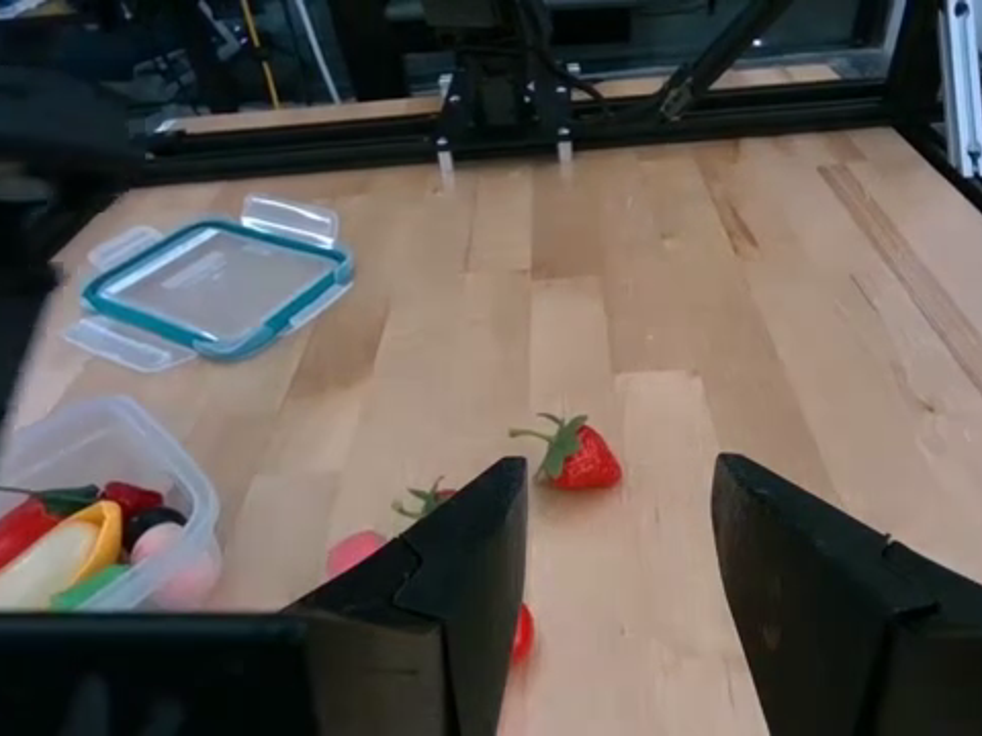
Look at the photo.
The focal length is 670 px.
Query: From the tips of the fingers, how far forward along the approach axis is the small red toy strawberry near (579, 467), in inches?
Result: Roughly 6.8 inches
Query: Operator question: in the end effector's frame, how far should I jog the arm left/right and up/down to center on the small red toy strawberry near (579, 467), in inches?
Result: Left: 0.1 inches, then down: 3.4 inches
